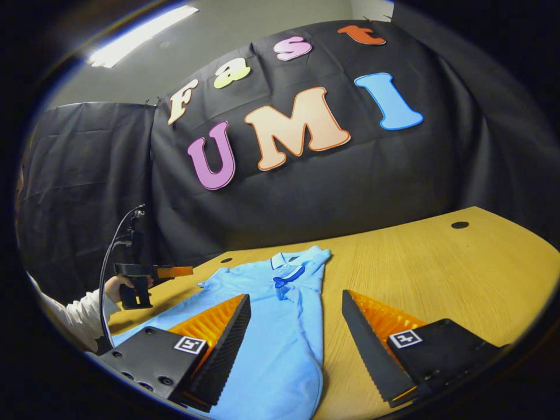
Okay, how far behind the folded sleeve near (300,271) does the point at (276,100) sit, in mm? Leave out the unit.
250
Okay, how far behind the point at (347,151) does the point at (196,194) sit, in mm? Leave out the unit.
276
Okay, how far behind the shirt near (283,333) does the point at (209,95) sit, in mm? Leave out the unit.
560
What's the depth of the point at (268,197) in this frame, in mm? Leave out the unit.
730
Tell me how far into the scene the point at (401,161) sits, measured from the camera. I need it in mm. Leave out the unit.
505
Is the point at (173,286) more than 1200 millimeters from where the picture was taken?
no
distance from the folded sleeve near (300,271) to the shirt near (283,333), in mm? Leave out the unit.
202
